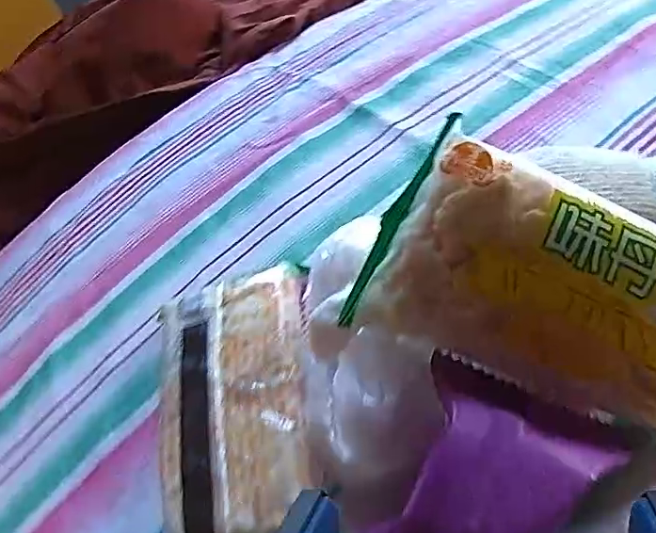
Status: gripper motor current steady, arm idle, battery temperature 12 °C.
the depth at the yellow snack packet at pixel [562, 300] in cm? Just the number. 13.0
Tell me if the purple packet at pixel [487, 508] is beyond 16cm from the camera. No
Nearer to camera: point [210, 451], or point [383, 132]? point [210, 451]
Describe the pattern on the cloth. It has stripes of pink, green, blue and white, with some thin dark lines.
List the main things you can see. Snack packets, white plastic, a cloth, dark reddish-brown fabric, gripper tips
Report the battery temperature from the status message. 12 °C
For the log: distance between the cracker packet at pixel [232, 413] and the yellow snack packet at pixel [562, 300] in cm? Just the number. 9.9
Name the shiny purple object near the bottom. A purple packet
